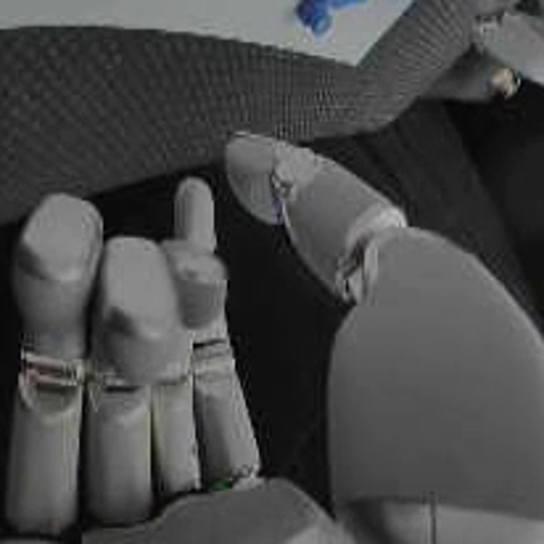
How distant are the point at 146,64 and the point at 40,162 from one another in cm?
8.4

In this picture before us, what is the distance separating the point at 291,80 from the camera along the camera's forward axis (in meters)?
0.334

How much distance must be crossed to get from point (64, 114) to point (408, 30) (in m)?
0.391

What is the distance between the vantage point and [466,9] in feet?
1.392

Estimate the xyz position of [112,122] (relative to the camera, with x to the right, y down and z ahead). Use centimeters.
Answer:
(-10.6, -8.0, 21.5)

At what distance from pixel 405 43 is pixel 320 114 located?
0.139 meters

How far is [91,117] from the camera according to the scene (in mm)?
198

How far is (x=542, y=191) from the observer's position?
2.917 m

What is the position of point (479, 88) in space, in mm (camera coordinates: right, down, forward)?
(1004, -711, 1472)

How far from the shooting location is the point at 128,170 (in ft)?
0.900

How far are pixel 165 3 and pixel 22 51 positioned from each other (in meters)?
0.075

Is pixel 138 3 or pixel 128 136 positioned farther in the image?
pixel 128 136

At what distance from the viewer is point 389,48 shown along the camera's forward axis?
1.331 feet

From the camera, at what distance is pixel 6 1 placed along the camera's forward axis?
0.336 feet

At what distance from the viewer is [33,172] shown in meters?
0.195

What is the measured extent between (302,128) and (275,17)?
0.239m

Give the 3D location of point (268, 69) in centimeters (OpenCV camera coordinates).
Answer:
(-0.3, -14.0, 28.9)

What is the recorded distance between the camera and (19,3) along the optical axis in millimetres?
107

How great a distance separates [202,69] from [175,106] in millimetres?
32
